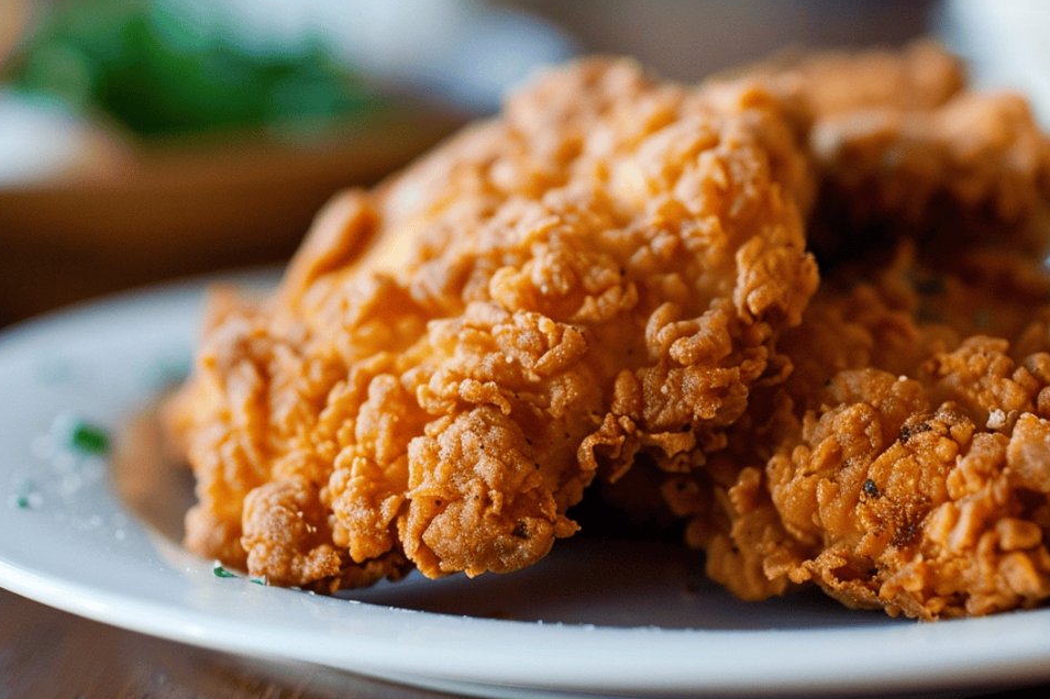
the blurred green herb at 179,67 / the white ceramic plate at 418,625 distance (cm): 39.4
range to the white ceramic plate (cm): 30.0
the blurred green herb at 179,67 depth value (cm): 66.2
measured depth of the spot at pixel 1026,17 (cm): 52.2
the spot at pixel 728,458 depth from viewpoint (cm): 33.6
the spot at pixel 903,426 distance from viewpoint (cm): 32.2
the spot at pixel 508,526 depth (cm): 31.8
